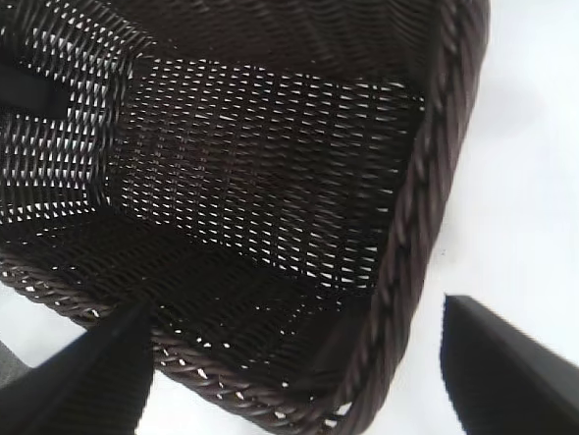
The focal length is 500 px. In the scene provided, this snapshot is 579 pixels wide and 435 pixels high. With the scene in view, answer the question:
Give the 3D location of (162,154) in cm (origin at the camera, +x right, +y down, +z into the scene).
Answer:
(-10.6, -5.3, 42.1)

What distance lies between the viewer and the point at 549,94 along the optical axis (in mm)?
317

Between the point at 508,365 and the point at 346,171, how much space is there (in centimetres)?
27.3

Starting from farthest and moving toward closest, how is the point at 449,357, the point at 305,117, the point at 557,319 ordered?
the point at 305,117, the point at 557,319, the point at 449,357

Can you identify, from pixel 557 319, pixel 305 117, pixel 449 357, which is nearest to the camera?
pixel 449 357

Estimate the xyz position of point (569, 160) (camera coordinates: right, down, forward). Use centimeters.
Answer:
(16.9, -3.4, 30.6)

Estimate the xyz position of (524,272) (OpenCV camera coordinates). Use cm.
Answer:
(14.0, 3.3, 30.5)

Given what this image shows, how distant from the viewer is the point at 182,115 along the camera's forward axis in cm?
42.0

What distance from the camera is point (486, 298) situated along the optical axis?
1.019ft

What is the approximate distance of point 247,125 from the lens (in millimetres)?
394

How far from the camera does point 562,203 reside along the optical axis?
30.4 centimetres

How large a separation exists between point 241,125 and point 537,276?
23.3 centimetres

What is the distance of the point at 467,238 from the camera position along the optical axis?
0.320m

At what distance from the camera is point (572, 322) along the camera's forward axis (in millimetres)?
291

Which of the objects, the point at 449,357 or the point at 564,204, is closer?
the point at 449,357

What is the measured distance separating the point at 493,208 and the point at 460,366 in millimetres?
228

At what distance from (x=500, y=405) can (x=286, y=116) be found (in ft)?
1.025

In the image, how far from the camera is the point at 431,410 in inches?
12.27

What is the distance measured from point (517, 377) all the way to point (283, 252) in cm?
27.8

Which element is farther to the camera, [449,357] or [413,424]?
[413,424]

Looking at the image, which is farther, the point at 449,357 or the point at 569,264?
the point at 569,264

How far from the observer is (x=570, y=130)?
1.013 ft

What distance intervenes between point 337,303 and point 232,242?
95 mm
